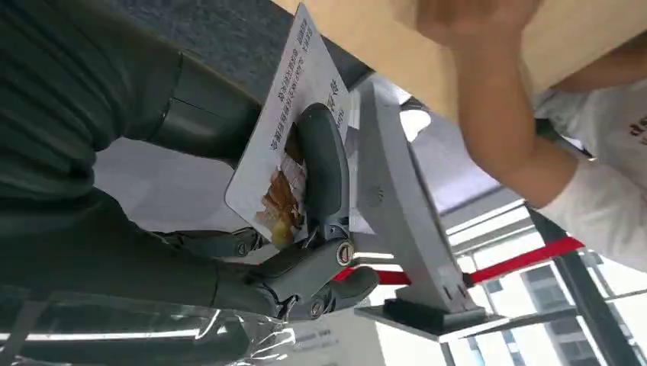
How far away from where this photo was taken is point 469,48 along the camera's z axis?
0.970ft

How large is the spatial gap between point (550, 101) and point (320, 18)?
66.3 cm

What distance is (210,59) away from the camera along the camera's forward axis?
116.5 centimetres

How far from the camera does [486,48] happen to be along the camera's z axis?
0.958 ft

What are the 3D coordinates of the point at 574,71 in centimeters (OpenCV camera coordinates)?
(35.1, -16.0, 45.7)

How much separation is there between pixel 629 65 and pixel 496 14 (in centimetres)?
37.3

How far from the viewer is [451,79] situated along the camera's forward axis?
412 millimetres

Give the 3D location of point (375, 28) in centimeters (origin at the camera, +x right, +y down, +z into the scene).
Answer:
(5.0, -15.5, 32.4)

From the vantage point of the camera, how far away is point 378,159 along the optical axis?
1253 millimetres

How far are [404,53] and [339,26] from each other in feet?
0.29

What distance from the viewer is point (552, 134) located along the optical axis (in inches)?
30.14

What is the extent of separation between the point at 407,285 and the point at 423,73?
2.691 feet

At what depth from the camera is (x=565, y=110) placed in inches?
27.63

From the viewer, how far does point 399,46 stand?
351mm

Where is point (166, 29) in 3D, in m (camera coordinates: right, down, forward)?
(-0.493, -0.490, 1.026)

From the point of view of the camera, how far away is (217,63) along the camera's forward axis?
118.6 cm
